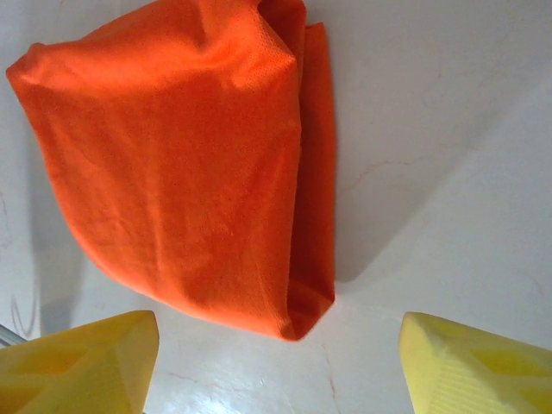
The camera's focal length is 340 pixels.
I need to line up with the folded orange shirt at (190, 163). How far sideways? 2.0 inches to the left.
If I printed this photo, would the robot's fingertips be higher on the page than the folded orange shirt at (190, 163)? No.
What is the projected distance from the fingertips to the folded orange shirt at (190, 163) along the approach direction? 4.5 inches.
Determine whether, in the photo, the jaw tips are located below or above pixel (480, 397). Above.
